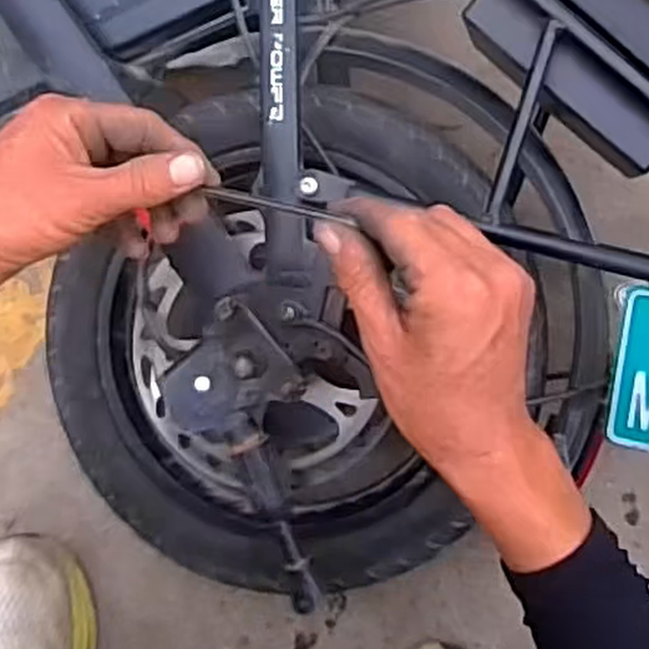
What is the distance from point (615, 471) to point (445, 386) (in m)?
0.37

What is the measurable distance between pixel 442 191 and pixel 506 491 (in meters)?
0.23

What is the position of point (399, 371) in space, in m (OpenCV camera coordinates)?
(0.034, 0.020, 0.378)

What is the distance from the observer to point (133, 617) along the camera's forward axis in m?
0.69

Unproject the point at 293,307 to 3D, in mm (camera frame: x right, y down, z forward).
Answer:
(-18, -11, 518)

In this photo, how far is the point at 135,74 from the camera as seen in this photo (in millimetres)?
575

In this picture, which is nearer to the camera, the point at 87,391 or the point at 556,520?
the point at 556,520

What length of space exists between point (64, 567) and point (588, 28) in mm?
524

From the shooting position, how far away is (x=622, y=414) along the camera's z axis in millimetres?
508

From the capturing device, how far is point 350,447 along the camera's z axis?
1.821ft

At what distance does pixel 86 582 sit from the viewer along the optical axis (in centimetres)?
68.4

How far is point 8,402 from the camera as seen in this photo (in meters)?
0.71

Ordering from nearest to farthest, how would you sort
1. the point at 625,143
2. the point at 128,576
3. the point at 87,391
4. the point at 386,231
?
the point at 386,231 < the point at 625,143 < the point at 87,391 < the point at 128,576

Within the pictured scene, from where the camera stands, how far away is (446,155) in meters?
0.54

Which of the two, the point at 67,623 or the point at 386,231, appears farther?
the point at 67,623

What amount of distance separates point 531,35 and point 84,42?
0.28m

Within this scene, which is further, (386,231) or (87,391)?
(87,391)

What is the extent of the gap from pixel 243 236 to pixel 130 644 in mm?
340

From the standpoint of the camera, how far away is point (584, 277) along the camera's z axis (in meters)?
0.54

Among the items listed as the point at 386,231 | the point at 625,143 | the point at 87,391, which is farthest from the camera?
the point at 87,391

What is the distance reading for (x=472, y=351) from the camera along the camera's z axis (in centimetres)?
36.1

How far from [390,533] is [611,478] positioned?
205 mm

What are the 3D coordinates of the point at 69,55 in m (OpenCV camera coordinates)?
(-0.158, -0.169, 0.537)
